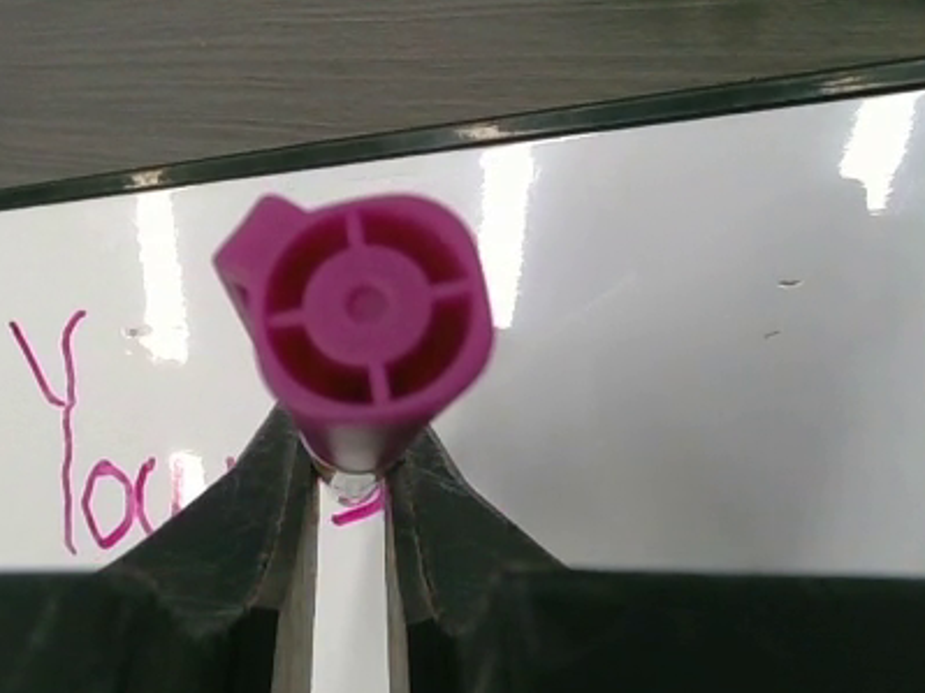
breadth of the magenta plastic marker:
16 mm
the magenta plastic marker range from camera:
61 mm
